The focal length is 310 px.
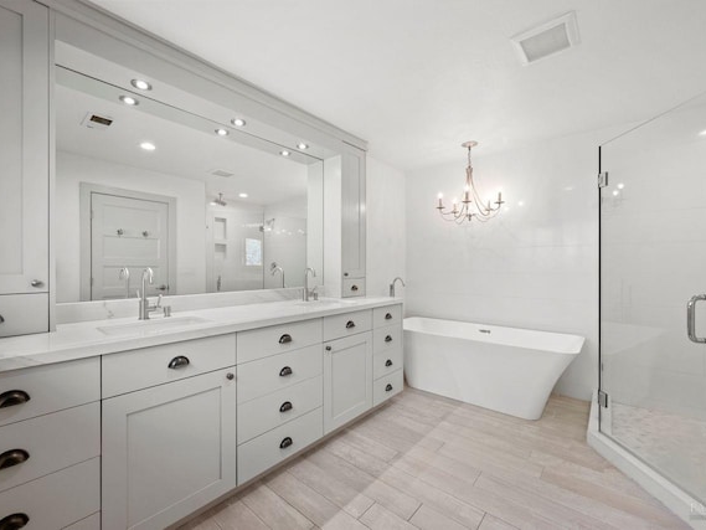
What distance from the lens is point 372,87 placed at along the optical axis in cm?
214

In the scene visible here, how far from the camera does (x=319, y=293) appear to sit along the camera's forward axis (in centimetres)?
296

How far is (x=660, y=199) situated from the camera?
2054 mm

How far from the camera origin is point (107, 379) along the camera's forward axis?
3.83 feet

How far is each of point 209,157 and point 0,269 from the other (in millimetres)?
1336

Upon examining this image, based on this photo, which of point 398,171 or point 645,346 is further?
point 398,171

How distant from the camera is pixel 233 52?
69.2 inches

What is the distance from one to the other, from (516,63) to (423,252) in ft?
7.43

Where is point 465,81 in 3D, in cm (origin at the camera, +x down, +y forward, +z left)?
(-122, 209, -75)

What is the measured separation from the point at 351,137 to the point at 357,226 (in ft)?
2.79

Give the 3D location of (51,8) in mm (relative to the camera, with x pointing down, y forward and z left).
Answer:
(-1133, 1322, 1333)

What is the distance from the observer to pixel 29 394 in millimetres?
1002

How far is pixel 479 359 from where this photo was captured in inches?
109

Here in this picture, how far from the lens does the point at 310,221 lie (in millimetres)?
2928

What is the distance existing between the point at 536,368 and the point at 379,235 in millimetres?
2019

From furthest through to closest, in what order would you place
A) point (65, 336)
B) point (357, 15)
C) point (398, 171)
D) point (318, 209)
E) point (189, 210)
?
point (398, 171) → point (318, 209) → point (189, 210) → point (357, 15) → point (65, 336)

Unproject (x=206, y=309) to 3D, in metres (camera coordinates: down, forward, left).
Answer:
(0.31, 2.14, 1.03)

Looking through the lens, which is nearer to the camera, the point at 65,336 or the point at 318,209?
the point at 65,336

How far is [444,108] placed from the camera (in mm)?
2448

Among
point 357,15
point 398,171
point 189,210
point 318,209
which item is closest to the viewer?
point 357,15

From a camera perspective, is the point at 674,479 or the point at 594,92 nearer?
the point at 674,479

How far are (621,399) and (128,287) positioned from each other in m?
3.34

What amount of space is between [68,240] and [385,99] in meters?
2.18
